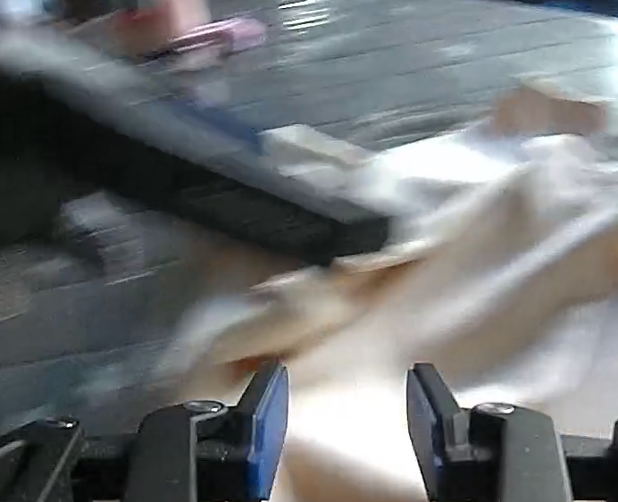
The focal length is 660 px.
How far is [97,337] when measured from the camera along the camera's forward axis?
330 mm

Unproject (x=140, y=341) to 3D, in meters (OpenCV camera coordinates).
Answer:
(-0.084, 0.045, 0.322)

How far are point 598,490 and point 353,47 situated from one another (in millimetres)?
514

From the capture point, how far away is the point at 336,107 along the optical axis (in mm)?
475

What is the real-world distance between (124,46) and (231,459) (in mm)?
565

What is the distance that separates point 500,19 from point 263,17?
24.1 centimetres

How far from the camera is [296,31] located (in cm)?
60.5

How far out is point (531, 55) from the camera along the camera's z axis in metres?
0.492

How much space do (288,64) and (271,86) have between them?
3.7 cm

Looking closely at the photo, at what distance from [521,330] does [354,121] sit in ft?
0.750

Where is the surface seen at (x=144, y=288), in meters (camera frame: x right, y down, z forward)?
(-0.089, 0.021, 0.352)

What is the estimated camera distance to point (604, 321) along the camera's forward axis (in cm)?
27.3

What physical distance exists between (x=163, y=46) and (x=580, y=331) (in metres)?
0.461

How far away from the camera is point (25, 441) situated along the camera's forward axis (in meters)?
0.083

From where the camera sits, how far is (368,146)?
42.4 centimetres

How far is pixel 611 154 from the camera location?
375mm

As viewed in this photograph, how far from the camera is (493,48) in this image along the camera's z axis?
511mm

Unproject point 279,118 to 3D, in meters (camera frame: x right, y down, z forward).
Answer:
(-0.021, -0.095, 0.476)

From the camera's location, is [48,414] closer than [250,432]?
No
